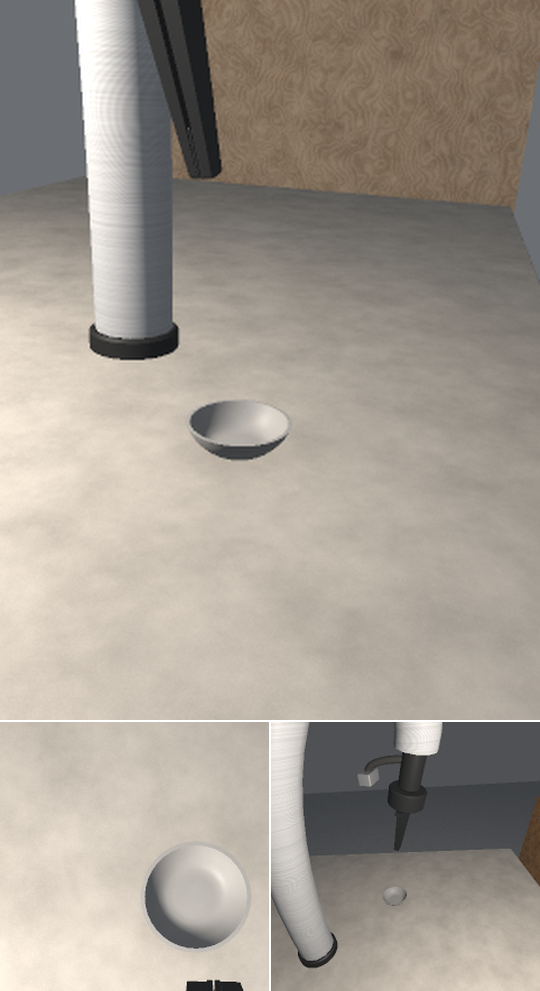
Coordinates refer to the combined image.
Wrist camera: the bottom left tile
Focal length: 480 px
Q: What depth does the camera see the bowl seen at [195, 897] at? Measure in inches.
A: roughly 14.1 inches
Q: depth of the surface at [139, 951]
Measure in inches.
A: roughly 14.2 inches
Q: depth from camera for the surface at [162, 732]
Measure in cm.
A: roughly 37.0 centimetres
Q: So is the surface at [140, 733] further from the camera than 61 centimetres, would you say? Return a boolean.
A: false
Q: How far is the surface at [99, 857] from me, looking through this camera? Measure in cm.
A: roughly 36.5 centimetres
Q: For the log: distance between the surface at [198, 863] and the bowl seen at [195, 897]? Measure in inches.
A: roughly 1.0 inches
